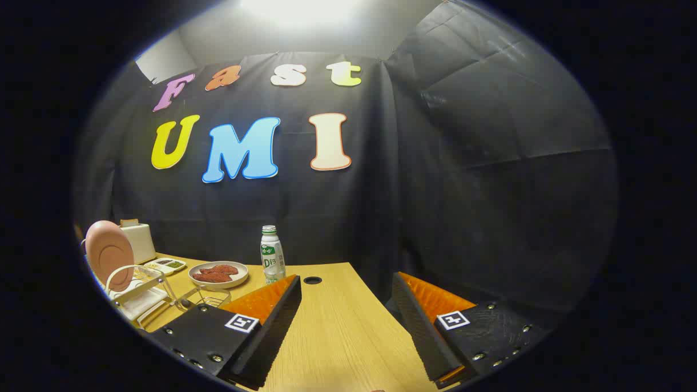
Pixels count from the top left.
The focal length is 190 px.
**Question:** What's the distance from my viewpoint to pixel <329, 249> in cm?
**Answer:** 68.8 cm.

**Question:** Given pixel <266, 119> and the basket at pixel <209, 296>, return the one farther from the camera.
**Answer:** Pixel <266, 119>.

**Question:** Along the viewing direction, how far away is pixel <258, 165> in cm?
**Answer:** 67.4 cm.

